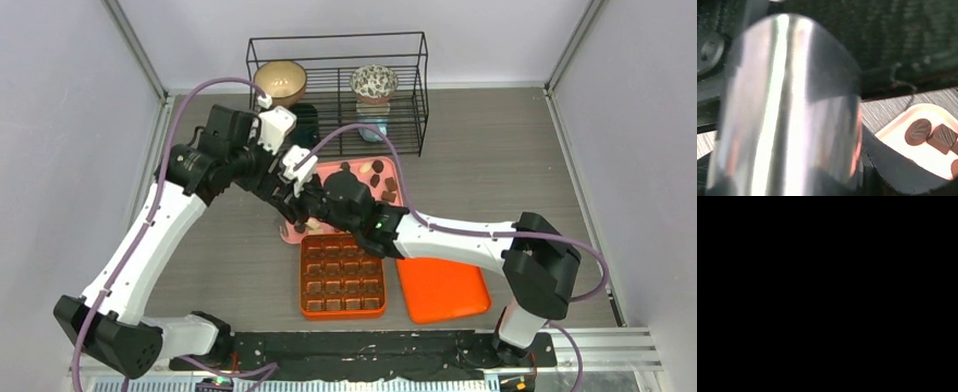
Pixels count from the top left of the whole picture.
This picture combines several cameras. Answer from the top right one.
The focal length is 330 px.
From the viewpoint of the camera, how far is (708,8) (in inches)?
2.78

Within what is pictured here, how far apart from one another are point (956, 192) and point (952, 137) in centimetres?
35.9

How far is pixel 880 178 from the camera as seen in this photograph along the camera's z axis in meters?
0.076

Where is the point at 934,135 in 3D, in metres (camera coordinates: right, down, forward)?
(0.121, 0.042, 0.377)

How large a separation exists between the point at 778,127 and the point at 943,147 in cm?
35.7

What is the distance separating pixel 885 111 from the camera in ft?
1.324

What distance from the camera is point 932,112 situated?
39.7 centimetres

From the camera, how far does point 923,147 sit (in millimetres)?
381

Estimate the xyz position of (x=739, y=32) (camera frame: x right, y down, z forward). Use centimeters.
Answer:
(-1.6, -1.2, 6.0)

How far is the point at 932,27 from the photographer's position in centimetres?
4.4

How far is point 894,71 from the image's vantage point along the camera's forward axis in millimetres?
47

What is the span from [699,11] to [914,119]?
1.155ft

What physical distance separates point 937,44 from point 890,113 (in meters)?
0.366

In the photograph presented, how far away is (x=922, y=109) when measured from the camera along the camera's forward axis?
1.314 feet

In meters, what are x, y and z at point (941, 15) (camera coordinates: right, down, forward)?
(0.015, -0.011, 0.044)

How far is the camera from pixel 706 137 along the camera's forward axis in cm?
37.7

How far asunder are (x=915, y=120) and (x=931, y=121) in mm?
18

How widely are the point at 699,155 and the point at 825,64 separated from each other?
0.354 meters
